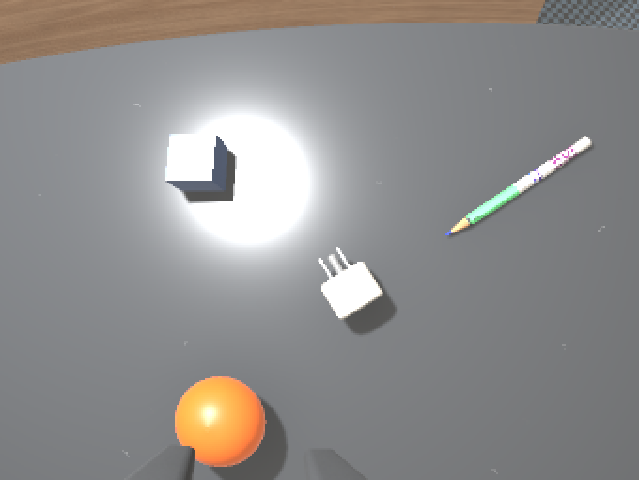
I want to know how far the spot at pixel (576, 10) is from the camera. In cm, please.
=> 122
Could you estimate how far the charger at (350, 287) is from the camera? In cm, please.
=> 37
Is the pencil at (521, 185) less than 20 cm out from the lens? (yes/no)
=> no
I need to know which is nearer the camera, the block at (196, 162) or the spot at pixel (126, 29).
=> block at (196, 162)
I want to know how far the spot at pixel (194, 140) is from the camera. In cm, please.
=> 39
